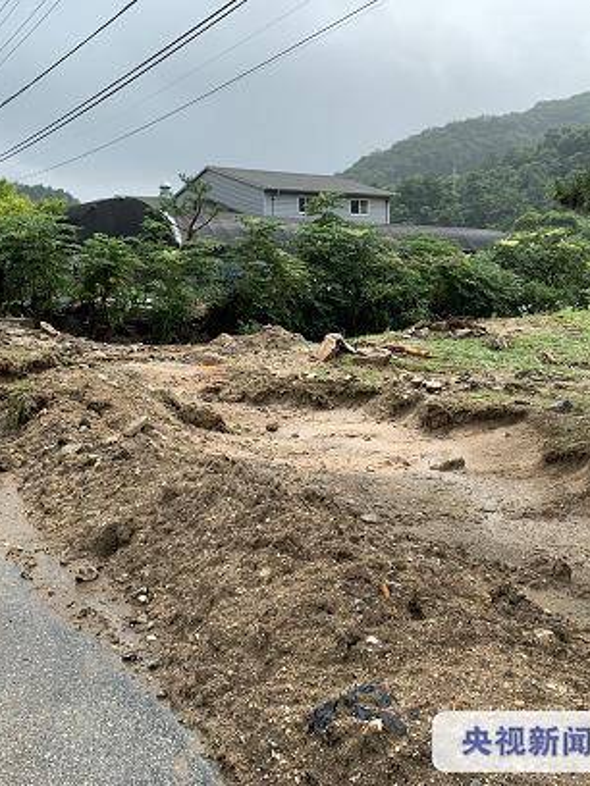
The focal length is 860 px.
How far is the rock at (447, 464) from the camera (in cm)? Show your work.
Edges: (432, 468), (465, 462)
True span: about 26.6 cm
Span in pixels = sqrt((465 - 432)^2 + (468 - 462)^2) = 34 px
Depth = focal length * true span / span in pixels = 860 * 26.6 / 34 = 672.8 cm
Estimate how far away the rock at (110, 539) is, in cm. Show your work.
Edges: (91, 551), (132, 524)
True span: about 28.6 cm
Span in pixels = sqrt((132 - 91)^2 + (551 - 524)^2) = 49 px
Depth = focal length * true span / span in pixels = 860 * 28.6 / 49 = 502.0 cm
